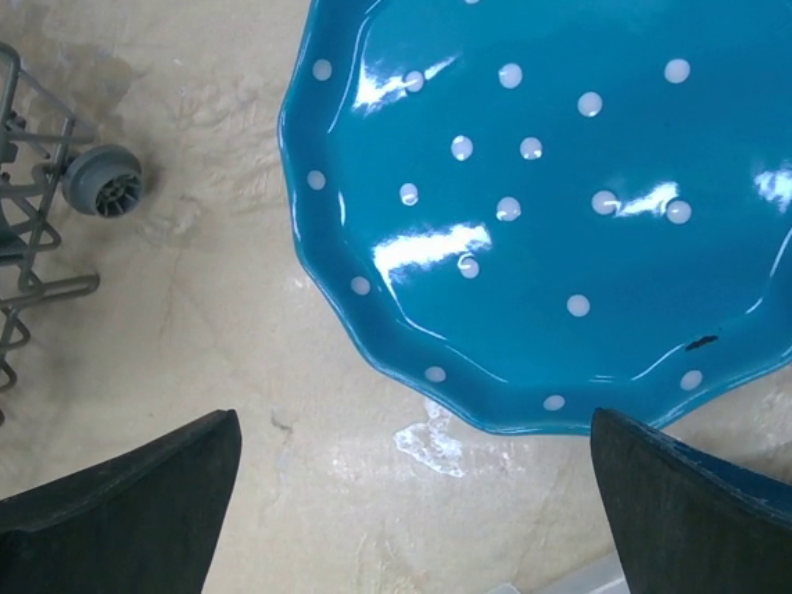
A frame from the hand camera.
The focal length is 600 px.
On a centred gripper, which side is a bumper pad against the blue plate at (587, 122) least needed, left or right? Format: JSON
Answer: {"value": "left"}
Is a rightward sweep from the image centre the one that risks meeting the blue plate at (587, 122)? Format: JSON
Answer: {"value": "yes"}
